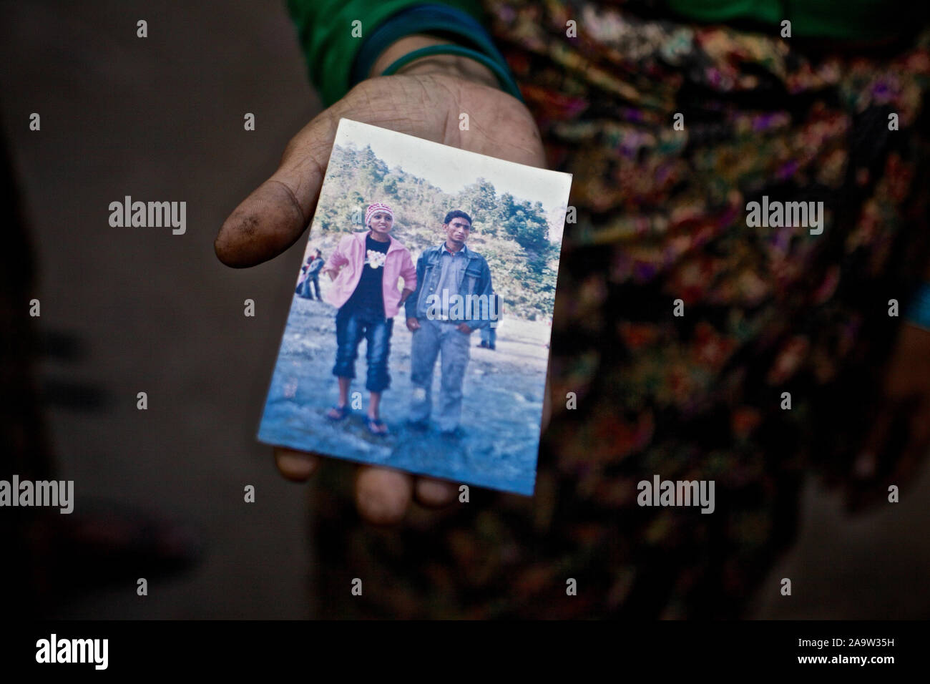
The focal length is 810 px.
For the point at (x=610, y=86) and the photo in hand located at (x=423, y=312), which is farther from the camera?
point at (x=610, y=86)
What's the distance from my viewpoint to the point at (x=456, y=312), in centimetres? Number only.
34.0
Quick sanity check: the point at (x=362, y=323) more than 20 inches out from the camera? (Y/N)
N
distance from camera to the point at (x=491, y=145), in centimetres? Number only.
37.3
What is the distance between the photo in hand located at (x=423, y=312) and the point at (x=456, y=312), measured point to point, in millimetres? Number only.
14
